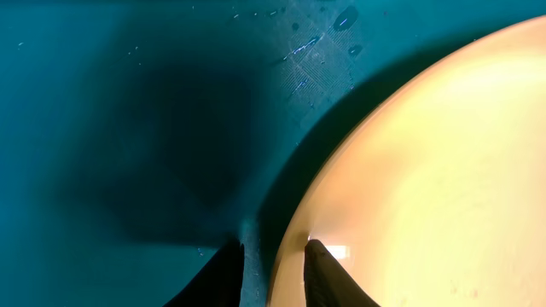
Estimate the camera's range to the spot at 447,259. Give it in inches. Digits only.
4.2
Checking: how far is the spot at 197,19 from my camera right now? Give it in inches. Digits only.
3.1
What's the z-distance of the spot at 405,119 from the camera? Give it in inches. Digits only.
3.5
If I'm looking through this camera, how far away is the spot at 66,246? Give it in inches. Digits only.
3.6
